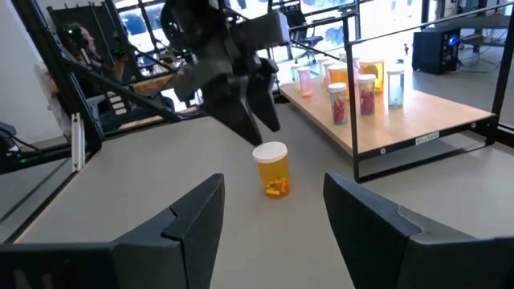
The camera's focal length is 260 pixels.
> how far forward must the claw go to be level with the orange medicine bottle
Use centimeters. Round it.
The orange medicine bottle is 21 centimetres ahead.
